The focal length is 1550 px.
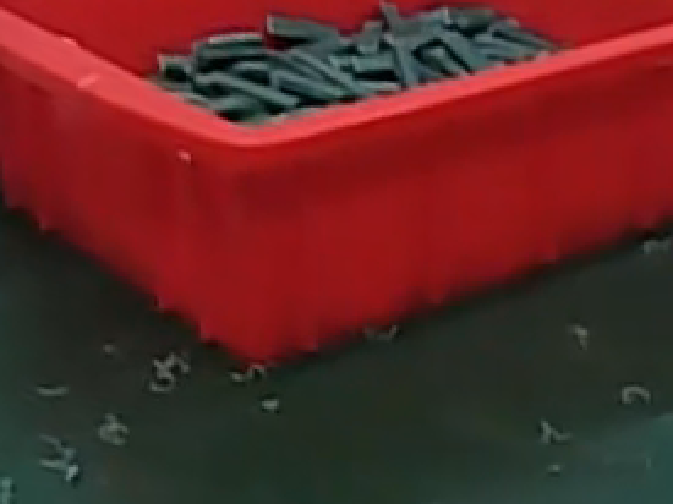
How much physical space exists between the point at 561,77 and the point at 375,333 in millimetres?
93

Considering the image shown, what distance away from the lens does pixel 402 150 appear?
0.43 meters

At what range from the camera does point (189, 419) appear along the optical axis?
16.22 inches

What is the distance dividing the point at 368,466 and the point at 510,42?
0.25m

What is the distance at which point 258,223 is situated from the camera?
42.5 cm

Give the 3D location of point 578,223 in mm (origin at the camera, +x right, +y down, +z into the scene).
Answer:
(80, -9, 506)

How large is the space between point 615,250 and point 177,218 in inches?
6.07

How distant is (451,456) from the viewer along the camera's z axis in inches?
15.59

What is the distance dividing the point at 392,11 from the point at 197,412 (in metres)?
0.25

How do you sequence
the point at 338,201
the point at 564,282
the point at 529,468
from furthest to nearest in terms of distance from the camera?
the point at 564,282, the point at 338,201, the point at 529,468

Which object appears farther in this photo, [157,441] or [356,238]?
[356,238]

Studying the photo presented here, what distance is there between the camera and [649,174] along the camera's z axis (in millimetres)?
507

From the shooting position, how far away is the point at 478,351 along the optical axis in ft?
1.45

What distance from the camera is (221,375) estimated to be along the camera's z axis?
429mm

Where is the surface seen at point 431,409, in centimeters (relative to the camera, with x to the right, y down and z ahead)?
(2.6, 4.3, 41.4)

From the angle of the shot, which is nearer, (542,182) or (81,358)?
(81,358)

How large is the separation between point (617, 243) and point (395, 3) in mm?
160

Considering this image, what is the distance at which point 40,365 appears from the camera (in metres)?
0.43

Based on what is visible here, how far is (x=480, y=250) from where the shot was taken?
49.2 cm

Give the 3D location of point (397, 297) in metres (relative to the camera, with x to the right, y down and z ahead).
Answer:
(0.019, 0.014, 0.489)

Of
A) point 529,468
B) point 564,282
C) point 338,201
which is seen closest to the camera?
point 529,468

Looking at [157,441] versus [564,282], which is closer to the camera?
[157,441]

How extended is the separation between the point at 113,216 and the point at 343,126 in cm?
9.6
